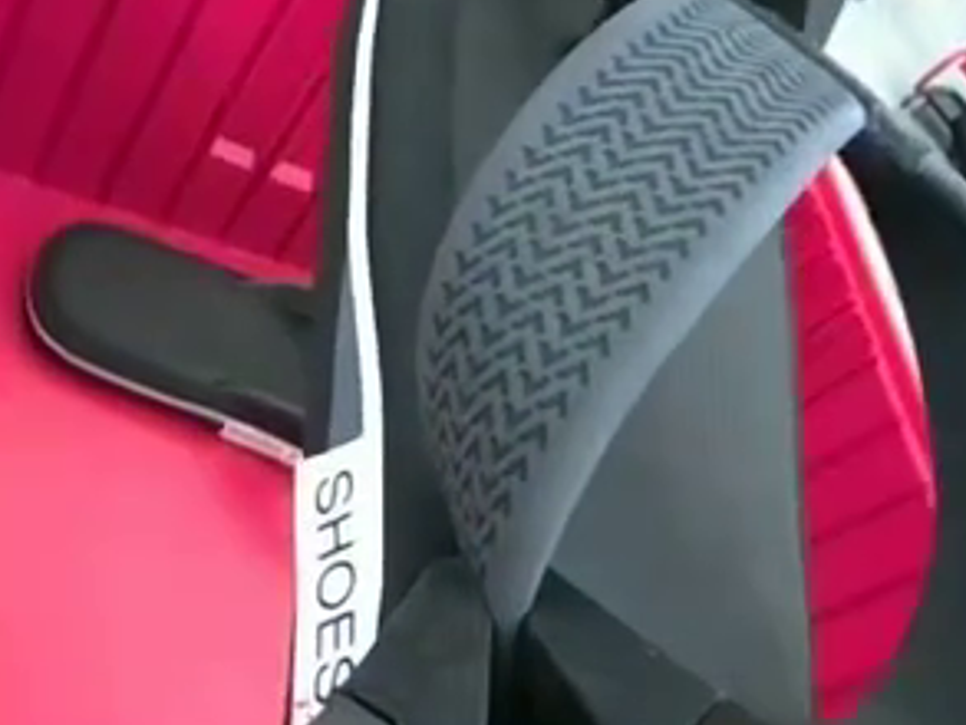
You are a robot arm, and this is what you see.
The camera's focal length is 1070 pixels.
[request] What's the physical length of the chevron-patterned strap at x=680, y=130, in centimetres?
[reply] About 6.2 cm
